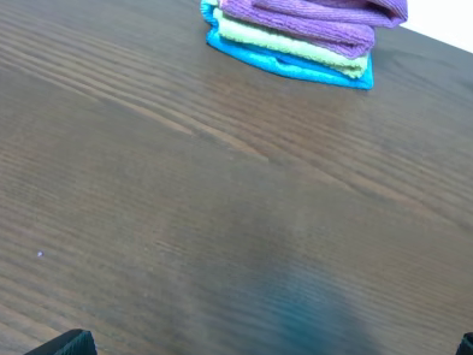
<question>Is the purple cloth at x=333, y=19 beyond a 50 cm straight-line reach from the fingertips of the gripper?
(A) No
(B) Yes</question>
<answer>A</answer>
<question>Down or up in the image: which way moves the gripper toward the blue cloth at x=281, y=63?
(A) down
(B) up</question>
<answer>B</answer>
